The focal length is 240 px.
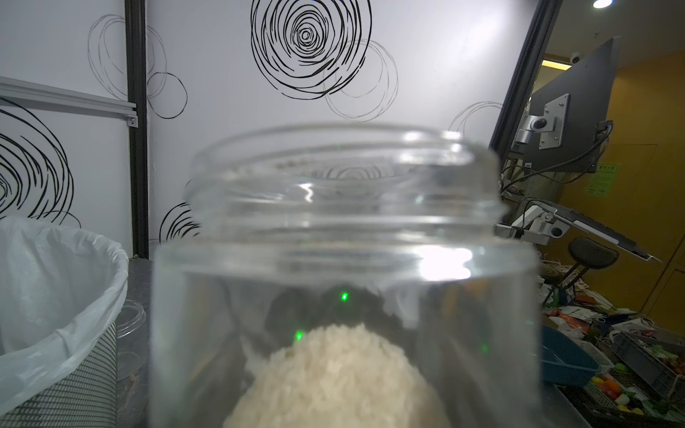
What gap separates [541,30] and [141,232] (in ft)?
4.015

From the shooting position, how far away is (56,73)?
19.62 inches

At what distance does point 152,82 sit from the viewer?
672 mm

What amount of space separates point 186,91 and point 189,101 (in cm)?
2.6

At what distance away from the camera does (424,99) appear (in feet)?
2.113

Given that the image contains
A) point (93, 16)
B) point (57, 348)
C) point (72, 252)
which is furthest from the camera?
point (93, 16)

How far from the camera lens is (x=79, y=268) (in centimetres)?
27.0

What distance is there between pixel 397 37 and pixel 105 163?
823 millimetres

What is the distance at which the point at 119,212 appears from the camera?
69.6cm

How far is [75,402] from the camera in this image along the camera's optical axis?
19.0 cm

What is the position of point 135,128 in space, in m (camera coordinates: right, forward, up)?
(-0.580, 0.675, 0.235)

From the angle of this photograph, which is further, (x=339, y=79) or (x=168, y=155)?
(x=168, y=155)

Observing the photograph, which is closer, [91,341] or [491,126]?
[91,341]

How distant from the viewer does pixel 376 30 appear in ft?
2.008

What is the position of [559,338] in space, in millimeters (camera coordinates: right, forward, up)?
(631, 685, -327)

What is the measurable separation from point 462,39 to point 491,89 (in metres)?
0.142

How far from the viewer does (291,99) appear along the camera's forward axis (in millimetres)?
664

